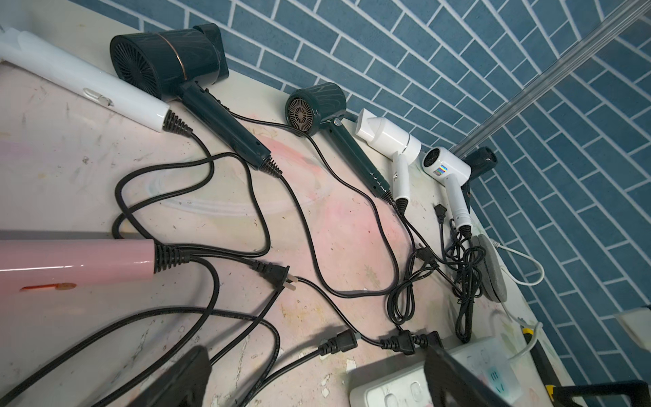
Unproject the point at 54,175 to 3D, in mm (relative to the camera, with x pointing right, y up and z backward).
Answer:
(-235, 37, -203)

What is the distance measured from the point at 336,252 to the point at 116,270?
23.6 cm

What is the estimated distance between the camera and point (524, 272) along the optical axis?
62.7 centimetres

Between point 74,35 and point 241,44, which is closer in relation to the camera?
point 74,35

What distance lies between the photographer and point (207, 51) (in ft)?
1.01

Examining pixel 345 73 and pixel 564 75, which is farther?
pixel 564 75

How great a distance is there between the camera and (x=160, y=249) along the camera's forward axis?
19.6 centimetres

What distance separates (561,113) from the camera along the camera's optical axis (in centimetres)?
59.2

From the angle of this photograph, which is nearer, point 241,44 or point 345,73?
point 241,44

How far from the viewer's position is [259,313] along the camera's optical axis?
0.23 m

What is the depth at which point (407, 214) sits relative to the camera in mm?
473

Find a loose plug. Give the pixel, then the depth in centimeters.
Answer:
(338, 344), 23.9 centimeters

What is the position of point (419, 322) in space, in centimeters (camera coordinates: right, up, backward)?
(15.3, -14.6, -34.2)

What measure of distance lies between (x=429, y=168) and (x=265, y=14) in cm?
48.2

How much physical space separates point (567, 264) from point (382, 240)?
540mm

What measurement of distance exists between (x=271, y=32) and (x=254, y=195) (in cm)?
29.9

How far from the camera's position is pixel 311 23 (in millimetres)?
402

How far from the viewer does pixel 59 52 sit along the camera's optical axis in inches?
8.59
